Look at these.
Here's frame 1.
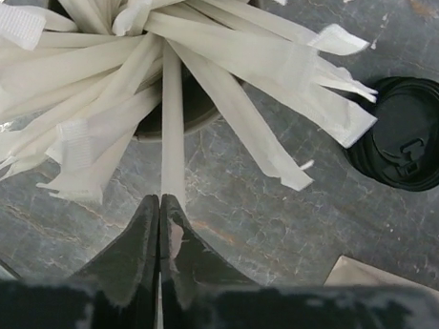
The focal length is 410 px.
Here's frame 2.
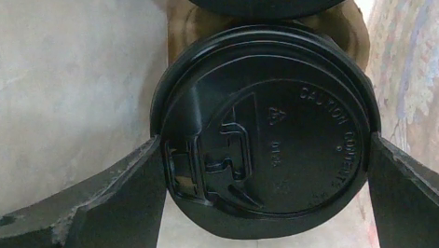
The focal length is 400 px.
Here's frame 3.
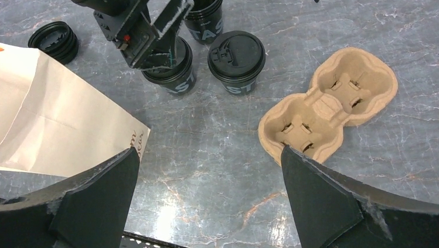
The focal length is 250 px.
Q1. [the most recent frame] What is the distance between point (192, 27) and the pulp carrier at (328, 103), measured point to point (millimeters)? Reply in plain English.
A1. I get 267 mm.

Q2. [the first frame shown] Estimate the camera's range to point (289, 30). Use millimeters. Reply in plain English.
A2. Approximately 156 mm.

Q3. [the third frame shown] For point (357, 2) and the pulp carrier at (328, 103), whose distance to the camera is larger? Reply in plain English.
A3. Point (357, 2), by depth.

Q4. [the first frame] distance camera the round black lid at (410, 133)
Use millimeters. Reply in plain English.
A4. The depth is 368 mm.

